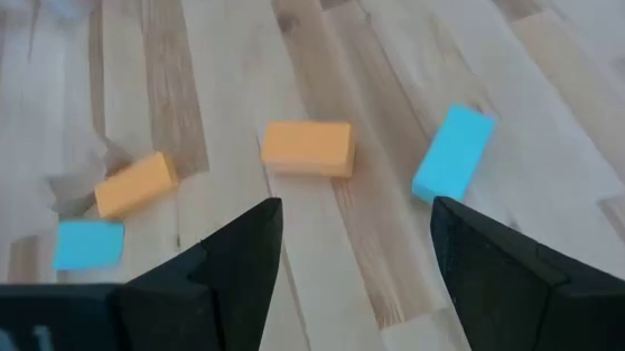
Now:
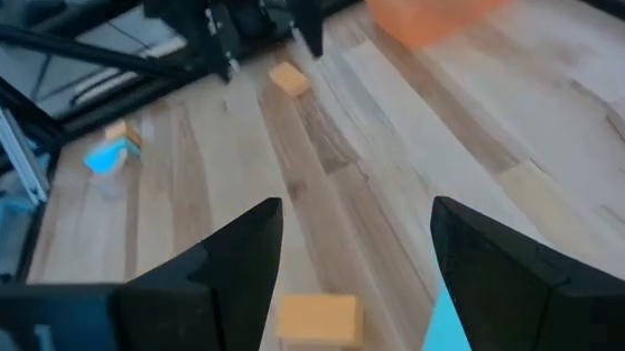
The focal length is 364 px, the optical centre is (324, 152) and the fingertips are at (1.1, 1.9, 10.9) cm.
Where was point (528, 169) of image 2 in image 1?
[548, 18]
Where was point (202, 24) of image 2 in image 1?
out of view
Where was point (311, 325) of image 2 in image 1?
[301, 151]
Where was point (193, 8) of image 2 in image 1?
out of view
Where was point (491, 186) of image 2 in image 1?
[504, 32]
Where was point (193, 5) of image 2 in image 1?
out of view
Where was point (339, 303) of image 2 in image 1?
[332, 131]
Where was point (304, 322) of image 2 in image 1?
[292, 147]
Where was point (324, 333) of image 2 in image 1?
[314, 159]
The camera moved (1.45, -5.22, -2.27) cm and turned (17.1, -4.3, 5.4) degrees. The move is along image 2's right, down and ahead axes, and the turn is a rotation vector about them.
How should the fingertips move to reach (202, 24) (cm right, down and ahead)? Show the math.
In image 1: out of view, so can't triangulate
Estimated depth ~ 24.9 cm
Right of the camera = (x - centre x) * depth / focal length = (202 - 324) * 24.9 / 364 = -8.3 cm
Down from the camera = (y - centre y) * depth / focal length = (24 - 152) * 24.9 / 364 = -8.8 cm
From the fingertips = (right, down, depth) - fingertips = (-8.3, -8.8, 24.9) - (1.1, 1.9, 10.9) = (-9.4, -10.7, 14.0) cm
Between the fingers? no
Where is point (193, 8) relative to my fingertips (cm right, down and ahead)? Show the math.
In image 1: out of view, so can't triangulate
Estimated depth ~ 24.3 cm
Right of the camera = (x - centre x) * depth / focal length = (193 - 324) * 24.3 / 364 = -8.7 cm
Down from the camera = (y - centre y) * depth / focal length = (8 - 152) * 24.3 / 364 = -9.6 cm
From the fingertips = (right, down, depth) - fingertips = (-8.7, -9.6, 24.3) - (1.1, 1.9, 10.9) = (-9.8, -11.5, 13.4) cm
Between the fingers? no
